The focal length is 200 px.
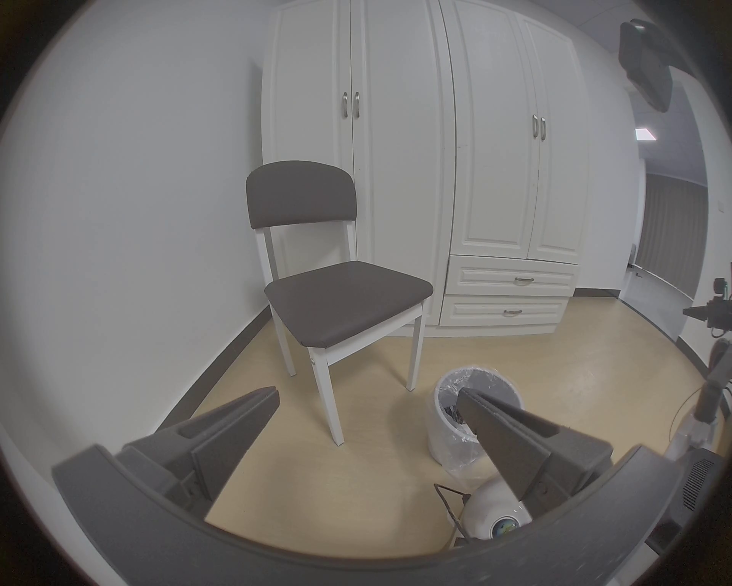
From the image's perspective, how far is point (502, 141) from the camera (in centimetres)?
56.9

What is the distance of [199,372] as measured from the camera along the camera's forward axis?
0.621 m

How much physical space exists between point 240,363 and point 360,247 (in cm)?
78.9

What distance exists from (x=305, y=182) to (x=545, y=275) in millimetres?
1129

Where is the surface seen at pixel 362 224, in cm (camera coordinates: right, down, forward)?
(-1.4, -28.2, 78.5)

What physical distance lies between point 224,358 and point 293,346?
343mm

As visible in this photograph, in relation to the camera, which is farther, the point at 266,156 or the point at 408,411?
the point at 266,156

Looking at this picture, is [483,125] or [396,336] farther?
[396,336]

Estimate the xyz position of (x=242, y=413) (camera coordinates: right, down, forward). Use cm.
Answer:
(-4.8, 4.7, 6.2)

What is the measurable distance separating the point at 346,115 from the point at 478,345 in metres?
1.194

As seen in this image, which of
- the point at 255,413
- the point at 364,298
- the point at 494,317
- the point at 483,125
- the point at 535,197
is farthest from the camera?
the point at 494,317

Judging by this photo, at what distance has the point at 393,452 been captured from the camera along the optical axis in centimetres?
49.1

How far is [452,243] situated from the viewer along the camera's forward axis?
78.0 centimetres

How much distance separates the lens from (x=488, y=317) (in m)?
0.907

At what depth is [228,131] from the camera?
2.153ft

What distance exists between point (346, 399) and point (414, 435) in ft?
0.900

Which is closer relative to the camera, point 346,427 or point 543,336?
point 346,427

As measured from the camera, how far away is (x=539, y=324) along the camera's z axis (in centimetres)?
89.6

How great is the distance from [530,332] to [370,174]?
3.876 ft

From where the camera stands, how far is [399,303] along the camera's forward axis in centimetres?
43.9

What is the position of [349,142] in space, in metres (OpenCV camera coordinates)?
(-0.063, -0.579, 0.647)

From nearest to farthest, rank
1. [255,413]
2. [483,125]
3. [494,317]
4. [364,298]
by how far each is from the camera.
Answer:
[255,413] → [364,298] → [483,125] → [494,317]

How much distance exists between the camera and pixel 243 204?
0.885 meters
